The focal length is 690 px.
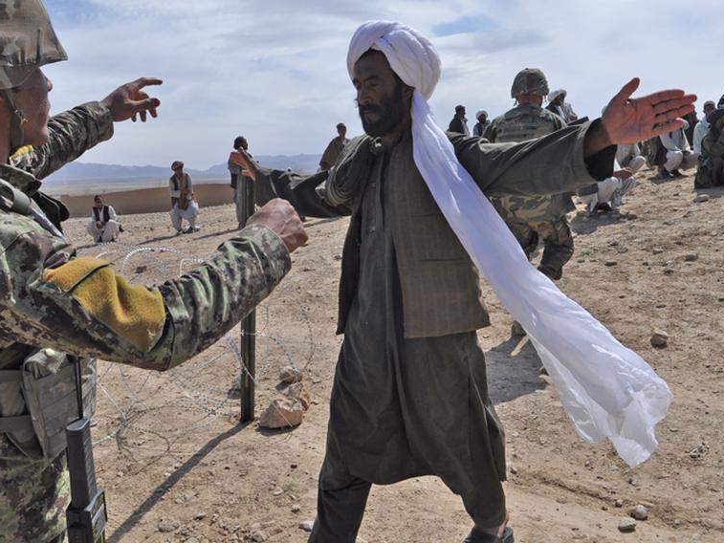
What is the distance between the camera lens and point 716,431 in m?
4.16

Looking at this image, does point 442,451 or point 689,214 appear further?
point 689,214

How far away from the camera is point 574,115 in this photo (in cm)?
1648

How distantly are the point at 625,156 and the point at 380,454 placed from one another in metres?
10.8

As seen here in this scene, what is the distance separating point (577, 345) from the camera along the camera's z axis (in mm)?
2318

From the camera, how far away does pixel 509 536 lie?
2720 mm

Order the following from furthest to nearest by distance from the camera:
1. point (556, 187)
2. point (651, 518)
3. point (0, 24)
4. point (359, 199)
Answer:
1. point (651, 518)
2. point (359, 199)
3. point (556, 187)
4. point (0, 24)

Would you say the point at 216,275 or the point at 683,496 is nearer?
the point at 216,275

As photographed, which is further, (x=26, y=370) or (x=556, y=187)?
(x=556, y=187)

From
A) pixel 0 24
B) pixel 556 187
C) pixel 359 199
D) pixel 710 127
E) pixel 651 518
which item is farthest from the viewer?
pixel 710 127

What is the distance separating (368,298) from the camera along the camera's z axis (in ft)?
8.47

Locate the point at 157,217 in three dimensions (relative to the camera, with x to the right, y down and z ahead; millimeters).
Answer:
(-5893, -1556, 19666)

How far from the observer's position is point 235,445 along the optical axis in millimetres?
4079

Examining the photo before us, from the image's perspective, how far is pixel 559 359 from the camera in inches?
93.9

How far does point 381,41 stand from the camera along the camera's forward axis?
101 inches

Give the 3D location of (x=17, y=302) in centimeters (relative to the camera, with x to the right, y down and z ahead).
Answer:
(-66, 6, 131)

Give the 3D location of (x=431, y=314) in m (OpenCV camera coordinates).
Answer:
(0.25, 0.15, 2.46)

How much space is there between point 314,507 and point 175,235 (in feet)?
36.9

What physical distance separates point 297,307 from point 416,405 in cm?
467

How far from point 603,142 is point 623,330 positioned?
4288 mm

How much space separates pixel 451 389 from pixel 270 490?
1531 millimetres

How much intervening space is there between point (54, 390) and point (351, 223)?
1.40 meters

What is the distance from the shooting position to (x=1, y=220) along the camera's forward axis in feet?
4.44
